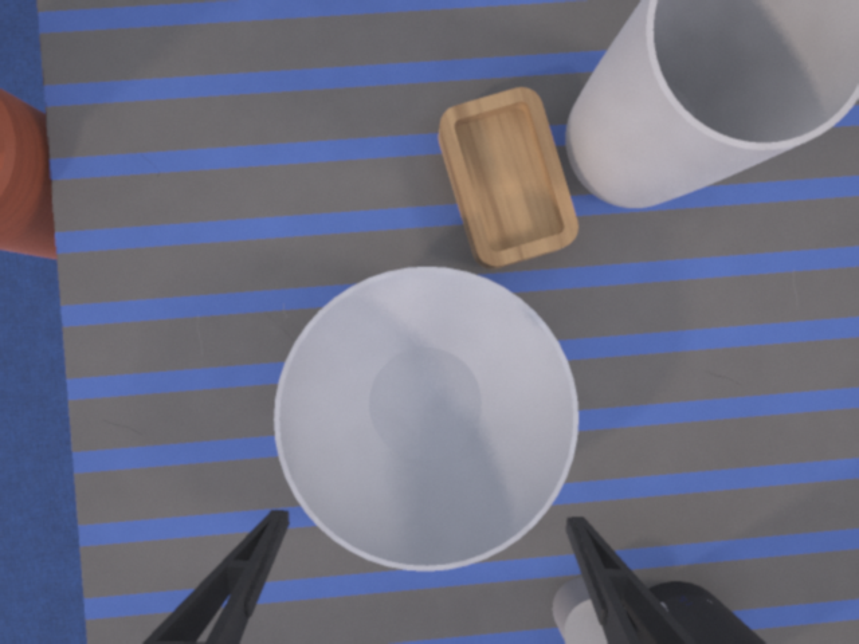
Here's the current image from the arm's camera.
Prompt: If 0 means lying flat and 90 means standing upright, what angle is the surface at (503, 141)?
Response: approx. 0°

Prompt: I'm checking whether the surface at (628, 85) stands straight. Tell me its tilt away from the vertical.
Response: approx. 0°

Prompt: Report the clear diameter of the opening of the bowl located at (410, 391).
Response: approx. 5.4 in

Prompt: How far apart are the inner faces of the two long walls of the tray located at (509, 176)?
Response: approx. 1.6 in

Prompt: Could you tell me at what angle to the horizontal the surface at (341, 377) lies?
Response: approx. 35°

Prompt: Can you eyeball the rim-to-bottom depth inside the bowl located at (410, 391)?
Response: approx. 1.8 in

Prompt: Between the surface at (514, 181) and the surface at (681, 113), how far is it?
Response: approx. 4.3 in

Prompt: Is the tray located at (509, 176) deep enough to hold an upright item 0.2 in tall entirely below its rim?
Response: yes

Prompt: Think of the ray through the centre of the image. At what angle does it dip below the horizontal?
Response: approx. 88°

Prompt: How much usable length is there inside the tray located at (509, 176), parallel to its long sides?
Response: approx. 2.9 in

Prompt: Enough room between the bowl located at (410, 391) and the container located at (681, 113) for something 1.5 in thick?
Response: yes

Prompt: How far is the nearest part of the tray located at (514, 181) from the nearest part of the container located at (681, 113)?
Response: approx. 0.4 in

